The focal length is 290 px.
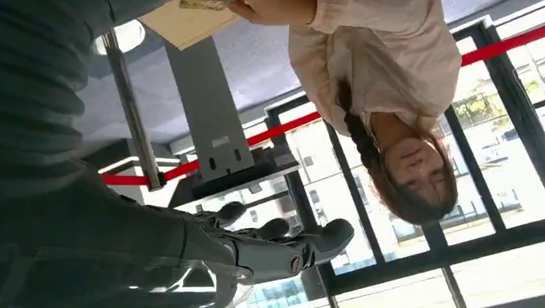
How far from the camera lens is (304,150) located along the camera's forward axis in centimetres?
367.5

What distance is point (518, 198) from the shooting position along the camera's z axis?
285.8 centimetres

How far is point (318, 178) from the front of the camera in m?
3.57

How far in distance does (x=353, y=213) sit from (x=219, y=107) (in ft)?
8.94

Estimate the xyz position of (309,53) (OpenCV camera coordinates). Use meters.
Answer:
(0.119, -0.323, 0.920)

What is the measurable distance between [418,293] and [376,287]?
1.468 feet

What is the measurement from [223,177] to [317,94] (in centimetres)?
44.6

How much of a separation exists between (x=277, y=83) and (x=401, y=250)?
7.574ft

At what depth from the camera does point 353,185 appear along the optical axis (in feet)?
11.26

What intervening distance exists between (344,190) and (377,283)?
43.11 inches

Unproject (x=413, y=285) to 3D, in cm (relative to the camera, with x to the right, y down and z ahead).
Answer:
(158.6, 148.4, 316.4)

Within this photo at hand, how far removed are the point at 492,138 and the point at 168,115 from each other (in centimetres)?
336.2

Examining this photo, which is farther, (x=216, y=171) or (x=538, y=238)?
(x=538, y=238)

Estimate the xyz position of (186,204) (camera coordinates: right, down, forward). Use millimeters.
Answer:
(-309, 181, 1028)

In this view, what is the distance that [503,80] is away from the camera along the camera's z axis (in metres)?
2.95

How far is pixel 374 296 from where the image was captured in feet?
10.73

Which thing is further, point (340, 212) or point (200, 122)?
point (340, 212)

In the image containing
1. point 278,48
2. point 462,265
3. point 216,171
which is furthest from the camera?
point 462,265

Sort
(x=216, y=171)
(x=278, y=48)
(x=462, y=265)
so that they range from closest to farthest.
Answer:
(x=216, y=171), (x=278, y=48), (x=462, y=265)

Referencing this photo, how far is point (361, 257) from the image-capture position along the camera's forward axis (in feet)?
10.85

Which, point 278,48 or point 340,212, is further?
point 340,212

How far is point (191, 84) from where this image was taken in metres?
1.14

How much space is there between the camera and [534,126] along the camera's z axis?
2.81 metres
